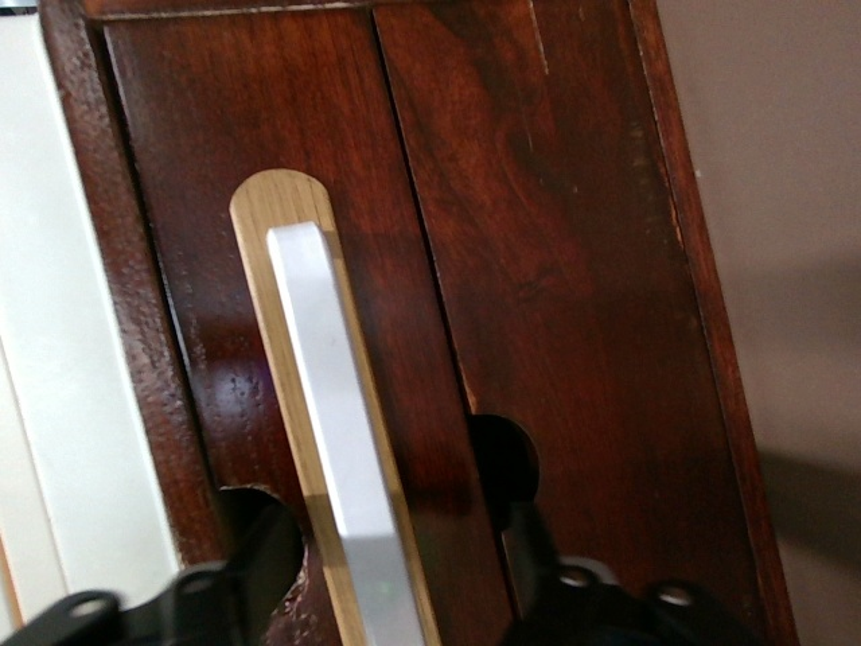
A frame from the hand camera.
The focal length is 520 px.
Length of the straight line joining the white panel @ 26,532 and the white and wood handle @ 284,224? 0.110 m
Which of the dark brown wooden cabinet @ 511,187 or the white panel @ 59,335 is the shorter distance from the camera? The white panel is in front.
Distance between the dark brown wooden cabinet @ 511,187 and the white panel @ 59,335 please approx 0.141 m
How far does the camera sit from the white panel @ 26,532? Somewhere near 0.143 m.
